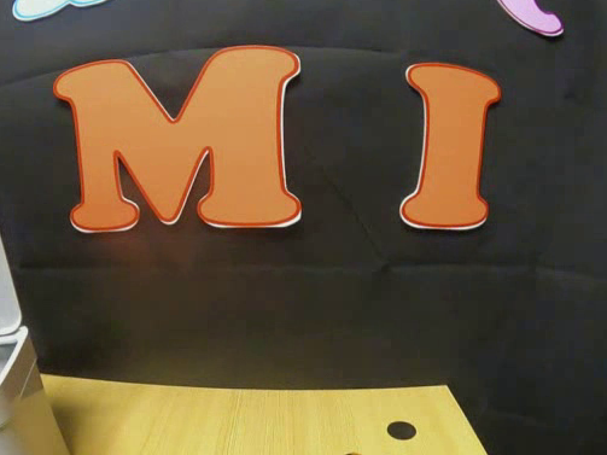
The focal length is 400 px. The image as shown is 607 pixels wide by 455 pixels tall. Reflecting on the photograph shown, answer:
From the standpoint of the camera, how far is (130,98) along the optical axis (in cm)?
50.1

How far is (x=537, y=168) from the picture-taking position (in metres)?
0.544

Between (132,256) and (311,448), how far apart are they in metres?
0.445

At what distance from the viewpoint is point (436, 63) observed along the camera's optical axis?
505 mm

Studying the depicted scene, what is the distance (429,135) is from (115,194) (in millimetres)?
472

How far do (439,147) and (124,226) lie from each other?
1.610 feet

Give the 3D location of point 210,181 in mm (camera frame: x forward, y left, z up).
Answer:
(539, 129, 77)

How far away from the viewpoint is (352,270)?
1.919 feet

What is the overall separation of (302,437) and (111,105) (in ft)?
2.123

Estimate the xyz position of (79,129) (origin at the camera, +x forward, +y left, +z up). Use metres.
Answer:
(0.508, 0.327, 0.188)

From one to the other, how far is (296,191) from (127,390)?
52.5cm

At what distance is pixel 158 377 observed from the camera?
62.9cm

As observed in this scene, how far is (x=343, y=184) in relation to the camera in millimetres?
552

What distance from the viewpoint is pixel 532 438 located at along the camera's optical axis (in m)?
0.643

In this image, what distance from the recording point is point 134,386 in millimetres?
633

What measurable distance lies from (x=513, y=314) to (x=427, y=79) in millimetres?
457

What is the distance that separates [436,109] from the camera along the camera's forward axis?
525 millimetres

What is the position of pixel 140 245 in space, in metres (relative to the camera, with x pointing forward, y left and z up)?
(0.563, 0.250, -0.026)
